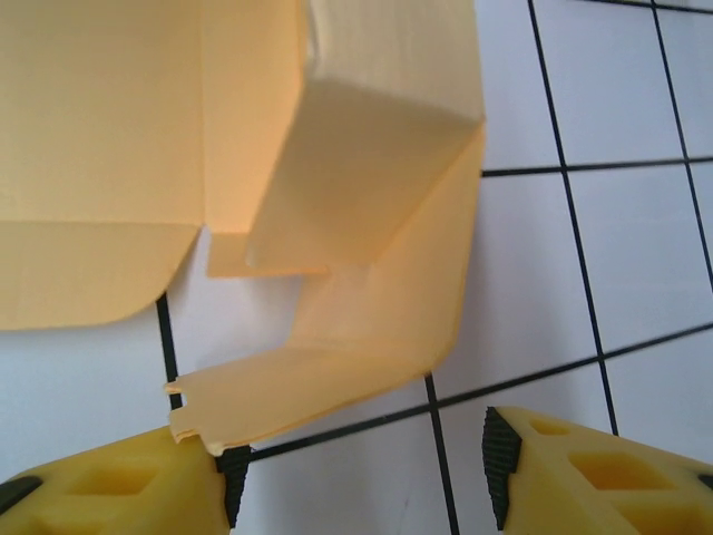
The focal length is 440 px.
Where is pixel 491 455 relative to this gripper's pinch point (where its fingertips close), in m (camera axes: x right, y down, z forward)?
(0.026, 0.003, -0.003)

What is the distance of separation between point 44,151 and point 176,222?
0.048 metres

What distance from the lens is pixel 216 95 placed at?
0.166 metres

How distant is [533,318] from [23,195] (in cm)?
21.2

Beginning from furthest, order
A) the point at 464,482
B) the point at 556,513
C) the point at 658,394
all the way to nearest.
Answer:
the point at 658,394 > the point at 464,482 > the point at 556,513

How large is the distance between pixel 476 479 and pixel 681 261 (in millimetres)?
179

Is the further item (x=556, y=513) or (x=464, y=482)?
(x=464, y=482)

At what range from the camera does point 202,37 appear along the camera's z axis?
0.559ft

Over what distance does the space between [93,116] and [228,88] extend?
0.159 ft

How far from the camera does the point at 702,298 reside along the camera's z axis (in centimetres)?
25.7

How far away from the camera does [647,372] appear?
0.771ft

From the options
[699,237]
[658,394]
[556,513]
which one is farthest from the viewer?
[699,237]

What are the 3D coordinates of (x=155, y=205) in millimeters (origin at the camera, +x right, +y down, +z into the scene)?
(-73, -24, 158)

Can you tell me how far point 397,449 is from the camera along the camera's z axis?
0.592ft

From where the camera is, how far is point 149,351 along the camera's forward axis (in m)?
0.152

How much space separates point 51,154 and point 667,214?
1.001 feet

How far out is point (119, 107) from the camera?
158mm

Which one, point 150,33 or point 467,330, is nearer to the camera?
point 150,33

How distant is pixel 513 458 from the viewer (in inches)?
3.09

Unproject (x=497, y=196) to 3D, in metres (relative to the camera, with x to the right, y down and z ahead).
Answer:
(0.068, -0.037, 0.213)

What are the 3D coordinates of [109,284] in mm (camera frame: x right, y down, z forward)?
(-85, 4, 150)

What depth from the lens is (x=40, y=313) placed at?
142 mm

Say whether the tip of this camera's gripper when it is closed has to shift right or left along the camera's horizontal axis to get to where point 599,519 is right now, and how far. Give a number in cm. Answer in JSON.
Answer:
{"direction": "right", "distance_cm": 2.8}

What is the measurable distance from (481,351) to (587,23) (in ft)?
0.655

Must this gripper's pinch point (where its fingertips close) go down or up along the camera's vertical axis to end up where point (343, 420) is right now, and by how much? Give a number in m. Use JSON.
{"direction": "down", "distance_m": 0.024}

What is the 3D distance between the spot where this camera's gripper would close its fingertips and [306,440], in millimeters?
83

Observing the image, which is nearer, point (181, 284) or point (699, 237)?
point (181, 284)
